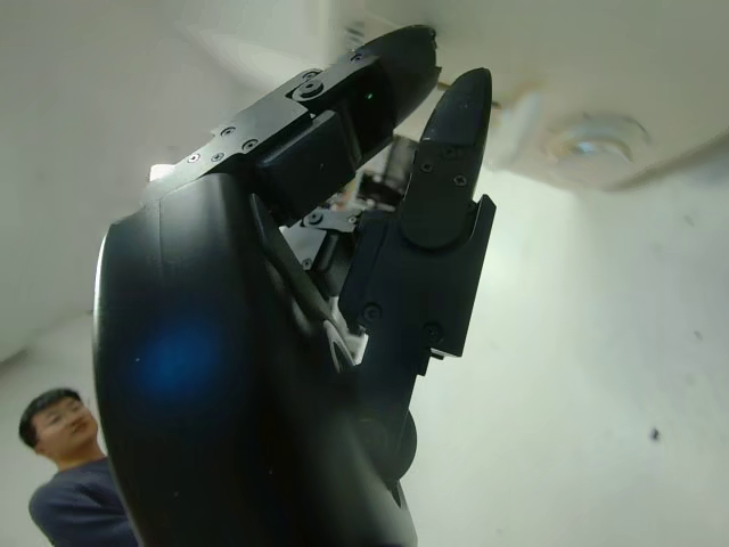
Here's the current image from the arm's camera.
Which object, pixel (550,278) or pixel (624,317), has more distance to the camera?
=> Pixel (550,278)
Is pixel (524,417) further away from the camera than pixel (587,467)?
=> Yes
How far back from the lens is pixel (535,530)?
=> 6.6 in
